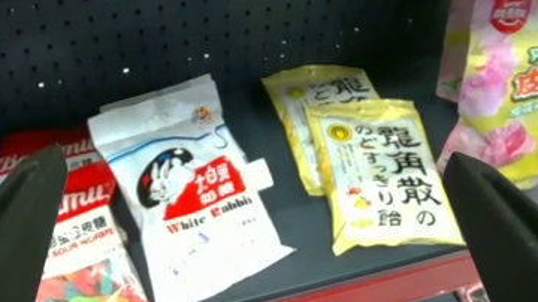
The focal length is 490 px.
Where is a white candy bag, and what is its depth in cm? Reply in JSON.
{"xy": [165, 142], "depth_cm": 50.0}
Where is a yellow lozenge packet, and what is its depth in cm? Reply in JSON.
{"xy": [390, 205], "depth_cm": 48.7}
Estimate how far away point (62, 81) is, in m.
0.550
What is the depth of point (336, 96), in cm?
58.2
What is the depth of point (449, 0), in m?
0.601
